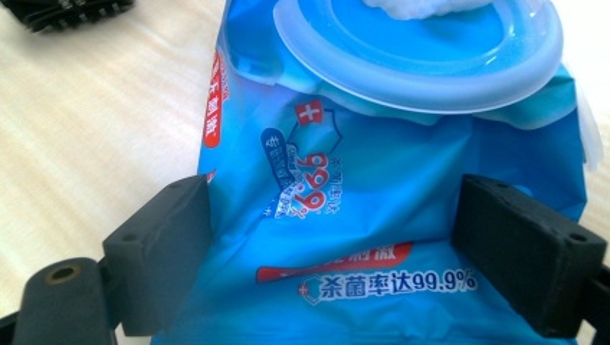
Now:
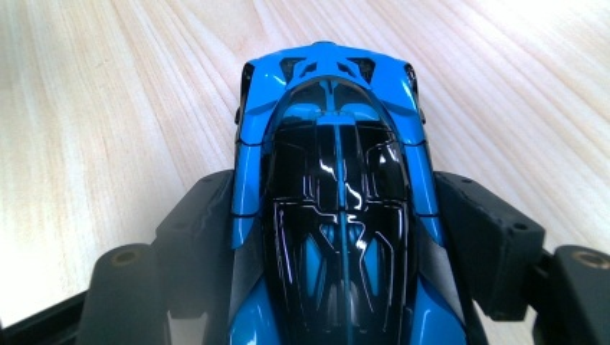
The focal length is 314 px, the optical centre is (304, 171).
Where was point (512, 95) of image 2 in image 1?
out of view
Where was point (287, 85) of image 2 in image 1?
out of view
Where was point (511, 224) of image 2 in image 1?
on the gripper
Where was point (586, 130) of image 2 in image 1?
out of view
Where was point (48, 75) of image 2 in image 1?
out of view
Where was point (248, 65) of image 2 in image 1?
out of view
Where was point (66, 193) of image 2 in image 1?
out of view
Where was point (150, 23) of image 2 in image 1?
out of view
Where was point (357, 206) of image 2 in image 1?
out of view
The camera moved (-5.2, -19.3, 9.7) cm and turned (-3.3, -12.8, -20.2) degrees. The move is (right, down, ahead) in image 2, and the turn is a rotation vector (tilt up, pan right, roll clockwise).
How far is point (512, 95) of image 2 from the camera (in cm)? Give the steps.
Same point in image 1: out of view, so can't triangulate
Depth by eye ≈ 14.8 cm
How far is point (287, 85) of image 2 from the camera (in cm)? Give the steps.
Same point in image 1: out of view, so can't triangulate
Depth by eye ≈ 9.1 cm
